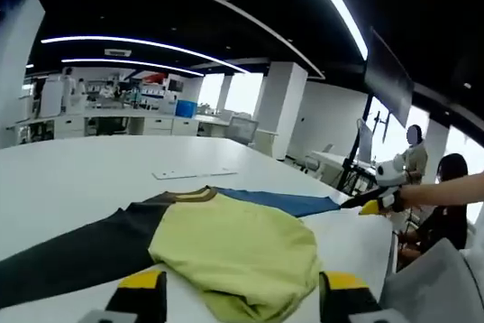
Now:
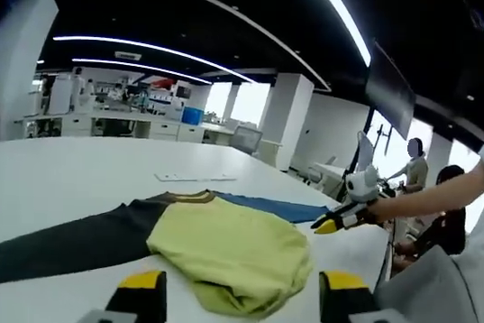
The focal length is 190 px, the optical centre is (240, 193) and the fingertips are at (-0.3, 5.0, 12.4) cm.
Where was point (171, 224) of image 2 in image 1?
[173, 227]
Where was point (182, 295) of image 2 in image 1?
[192, 305]
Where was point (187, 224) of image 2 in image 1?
[189, 226]
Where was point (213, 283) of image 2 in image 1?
[225, 292]
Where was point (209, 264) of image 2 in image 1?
[218, 272]
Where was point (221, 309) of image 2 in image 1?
[235, 319]
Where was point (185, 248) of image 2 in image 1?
[189, 254]
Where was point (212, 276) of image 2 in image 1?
[223, 285]
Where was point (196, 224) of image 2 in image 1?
[198, 225]
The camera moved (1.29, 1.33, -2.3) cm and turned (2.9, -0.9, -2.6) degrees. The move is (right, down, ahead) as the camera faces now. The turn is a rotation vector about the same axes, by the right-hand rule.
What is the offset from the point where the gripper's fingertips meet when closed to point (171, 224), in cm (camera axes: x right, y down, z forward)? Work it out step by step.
Same point in image 1: (173, 227)
Lens distortion: small
Corrected for the turn = (173, 227) rotated by (-2.9, 0.9, 2.6) degrees = (174, 234)
Parallax in y = 234 − 224 = 10 px
Pixels from centre = 234 − 193 = 41 px
Depth = (focal length × move down − pixels from centre × move ahead) ÷ parallax = (190 × 1.33 − 41 × (-2.3)) ÷ 10 = (252.7 − (-94.3)) ÷ 10 = 347 ÷ 10 = 34.7 cm
Right of the camera ≈ -13.2 cm
Down from the camera ≈ 6.0 cm
From the fingertips = (right, down, depth) − fingertips = (-13.2, 6.0, 34.7) − (-0.3, 5.0, 12.4) = (-12.9, 1.0, 22.3) cm
Between the fingers? no
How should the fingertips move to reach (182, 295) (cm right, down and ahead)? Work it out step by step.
Same point in image 1: (192, 305)
Lens distortion: too large to triangulate
Estimated depth ≈ 21.3 cm
Right of the camera ≈ -7.5 cm
Down from the camera ≈ 13.3 cm
From the fingertips = (right, down, depth) − fingertips = (-7.5, 13.3, 21.3) − (-0.3, 5.0, 12.4) = (-7.2, 8.3, 8.9) cm
Between the fingers? no
